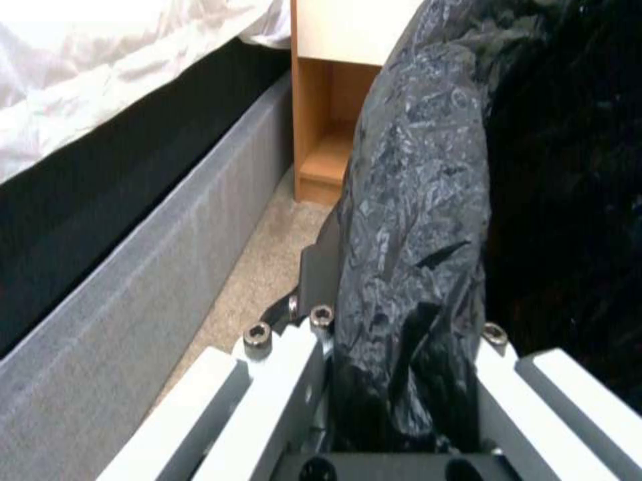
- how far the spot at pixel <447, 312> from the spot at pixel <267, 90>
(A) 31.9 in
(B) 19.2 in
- A
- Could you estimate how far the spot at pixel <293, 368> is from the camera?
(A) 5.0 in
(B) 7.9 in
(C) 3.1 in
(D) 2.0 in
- C
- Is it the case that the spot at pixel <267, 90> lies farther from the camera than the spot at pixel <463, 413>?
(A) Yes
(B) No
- A
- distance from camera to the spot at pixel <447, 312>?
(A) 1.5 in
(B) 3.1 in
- B
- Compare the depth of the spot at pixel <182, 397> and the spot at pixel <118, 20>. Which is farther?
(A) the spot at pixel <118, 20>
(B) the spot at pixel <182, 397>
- A
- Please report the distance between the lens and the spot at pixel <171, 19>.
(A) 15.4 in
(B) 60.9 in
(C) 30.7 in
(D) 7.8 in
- A
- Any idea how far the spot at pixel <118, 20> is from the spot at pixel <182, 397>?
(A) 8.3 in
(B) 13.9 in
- B
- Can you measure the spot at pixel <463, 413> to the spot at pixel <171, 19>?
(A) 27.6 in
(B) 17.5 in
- B
